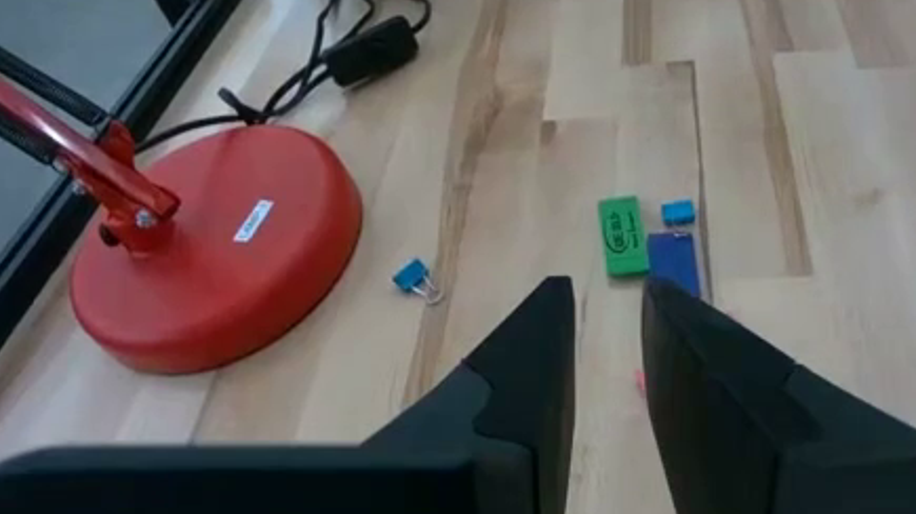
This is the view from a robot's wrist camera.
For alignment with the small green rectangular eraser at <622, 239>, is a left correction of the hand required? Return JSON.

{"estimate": false}

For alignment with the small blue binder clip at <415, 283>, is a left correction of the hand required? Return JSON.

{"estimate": true}

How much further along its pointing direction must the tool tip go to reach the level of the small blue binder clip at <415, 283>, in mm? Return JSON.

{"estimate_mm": 193}

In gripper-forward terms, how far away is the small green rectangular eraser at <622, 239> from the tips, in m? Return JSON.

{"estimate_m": 0.194}

